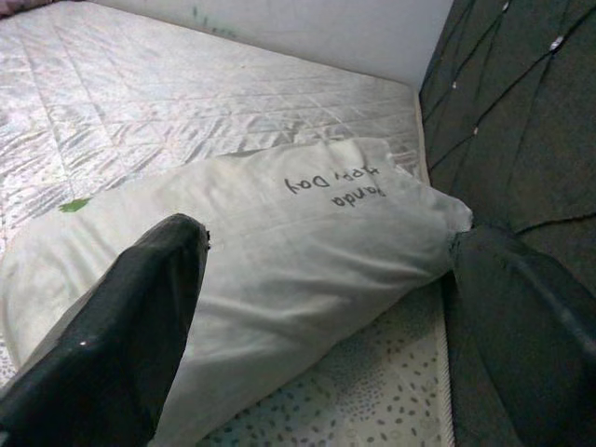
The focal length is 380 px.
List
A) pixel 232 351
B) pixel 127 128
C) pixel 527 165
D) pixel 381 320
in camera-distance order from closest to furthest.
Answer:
pixel 232 351 → pixel 527 165 → pixel 381 320 → pixel 127 128

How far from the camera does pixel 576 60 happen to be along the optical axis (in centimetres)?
42.2

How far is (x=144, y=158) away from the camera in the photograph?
759 mm

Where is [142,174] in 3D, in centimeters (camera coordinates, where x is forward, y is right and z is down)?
(72.3, -29.7, -8.4)

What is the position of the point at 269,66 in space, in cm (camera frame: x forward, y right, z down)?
(125.3, -9.6, -50.2)

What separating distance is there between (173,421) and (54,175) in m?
0.548

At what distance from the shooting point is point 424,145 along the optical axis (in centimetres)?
100.0

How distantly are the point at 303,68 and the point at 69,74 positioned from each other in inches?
27.38

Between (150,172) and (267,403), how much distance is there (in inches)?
19.21

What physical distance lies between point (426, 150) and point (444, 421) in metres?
0.688

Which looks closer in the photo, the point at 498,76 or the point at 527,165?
the point at 527,165

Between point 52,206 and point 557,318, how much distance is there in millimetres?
714

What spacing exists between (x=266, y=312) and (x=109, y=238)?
18.2cm

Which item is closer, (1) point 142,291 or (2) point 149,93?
(1) point 142,291

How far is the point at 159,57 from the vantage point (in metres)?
1.156

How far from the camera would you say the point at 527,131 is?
1.587ft

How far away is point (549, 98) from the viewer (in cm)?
45.2

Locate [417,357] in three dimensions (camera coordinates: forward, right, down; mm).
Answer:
(516, 162, 188)

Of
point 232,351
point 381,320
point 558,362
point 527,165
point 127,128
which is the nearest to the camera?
point 558,362

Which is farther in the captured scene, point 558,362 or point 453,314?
point 453,314

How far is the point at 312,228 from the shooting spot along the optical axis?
0.441 meters

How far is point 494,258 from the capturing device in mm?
81

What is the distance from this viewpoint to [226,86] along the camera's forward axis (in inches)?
42.64
